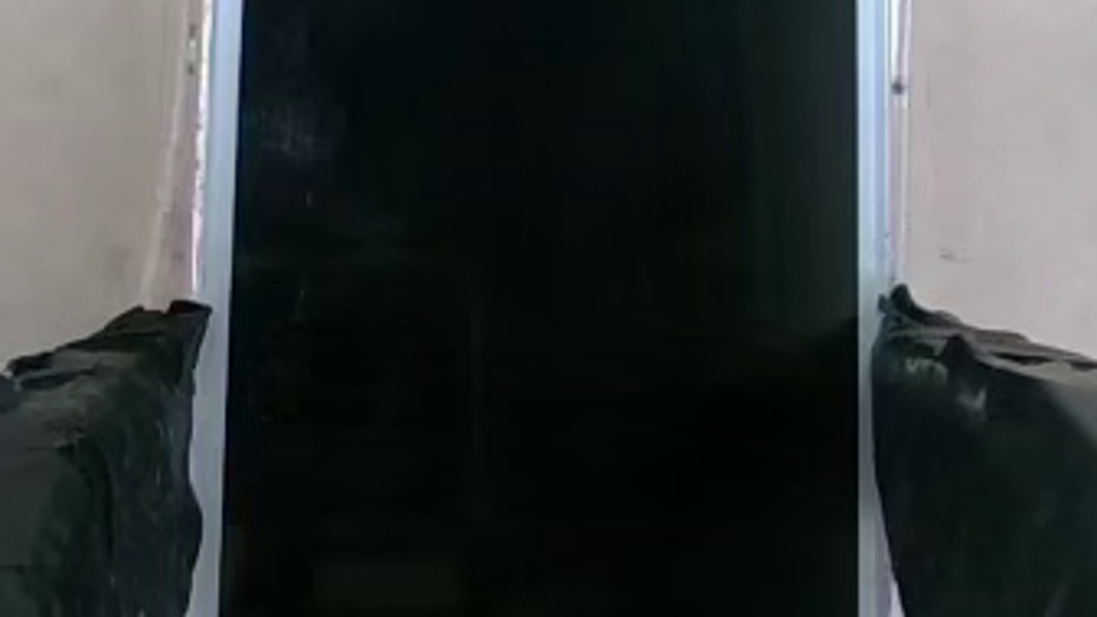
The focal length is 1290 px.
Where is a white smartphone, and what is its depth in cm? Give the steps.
Location: (530, 298)
Edge pixels: (192, 260), (890, 268)
Size in pixels = √((890 − 192)² + (268 − 260)²) = 698 px
Actual size ≈ 5.4 cm
Depth = focal length × actual size ÷ size in pixels = 1290 × 5.4 ÷ 698 = 10.0 cm
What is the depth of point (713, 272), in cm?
9.9
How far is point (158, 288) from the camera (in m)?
0.109
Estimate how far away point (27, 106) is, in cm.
10.8
